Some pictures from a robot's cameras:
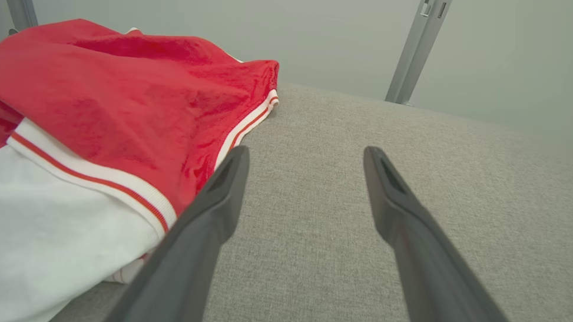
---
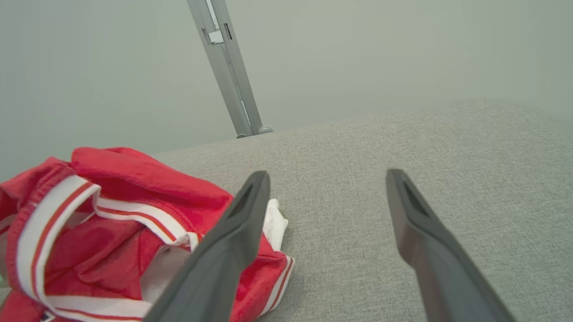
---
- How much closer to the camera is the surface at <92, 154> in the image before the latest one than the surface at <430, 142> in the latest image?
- 15 cm.
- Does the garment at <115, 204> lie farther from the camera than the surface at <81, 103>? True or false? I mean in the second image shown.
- False.
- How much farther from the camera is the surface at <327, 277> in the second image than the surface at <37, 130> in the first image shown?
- 4 cm.
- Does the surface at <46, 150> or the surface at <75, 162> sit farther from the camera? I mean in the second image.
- The surface at <46, 150>.
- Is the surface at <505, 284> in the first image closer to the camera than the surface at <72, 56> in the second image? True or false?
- True.
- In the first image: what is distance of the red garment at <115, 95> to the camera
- 21 cm.
